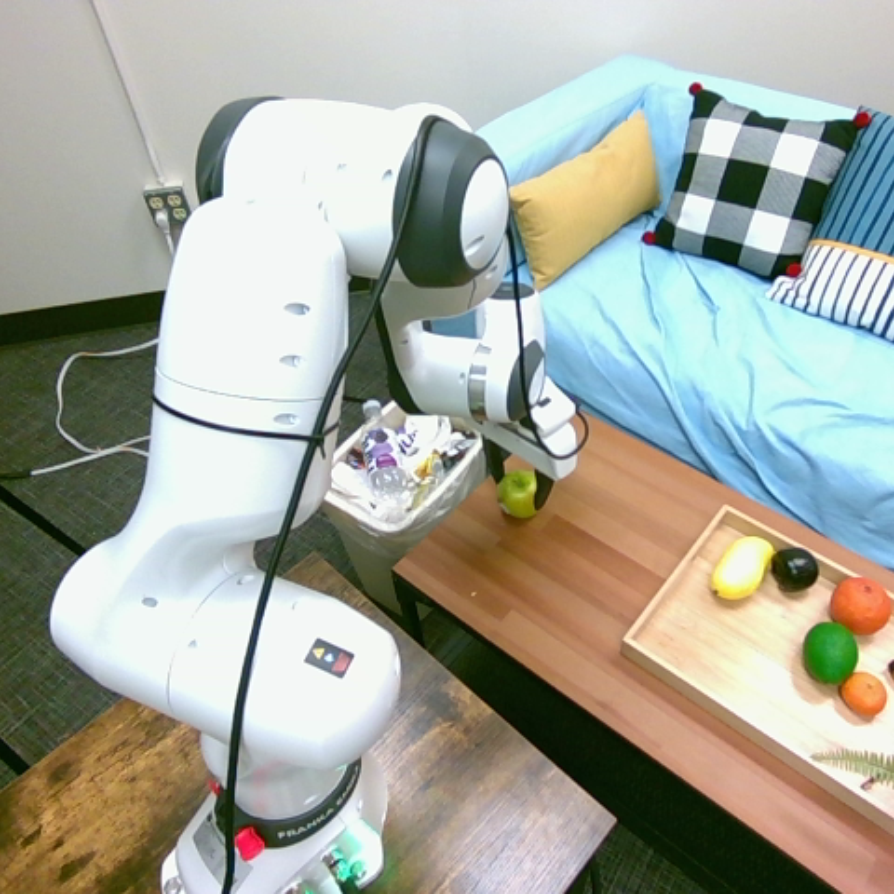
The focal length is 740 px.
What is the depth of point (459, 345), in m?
0.863
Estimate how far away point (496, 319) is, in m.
0.868
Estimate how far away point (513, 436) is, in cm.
102.5
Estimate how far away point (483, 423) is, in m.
1.069
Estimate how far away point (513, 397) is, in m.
0.839
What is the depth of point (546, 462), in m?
0.992
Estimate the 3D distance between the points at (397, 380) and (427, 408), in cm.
5.0
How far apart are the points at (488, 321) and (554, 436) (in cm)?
18.1
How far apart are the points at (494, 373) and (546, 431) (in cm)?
14.1
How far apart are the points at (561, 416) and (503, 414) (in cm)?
12.2
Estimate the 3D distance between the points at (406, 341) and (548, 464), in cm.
29.7
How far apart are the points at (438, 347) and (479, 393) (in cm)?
7.6
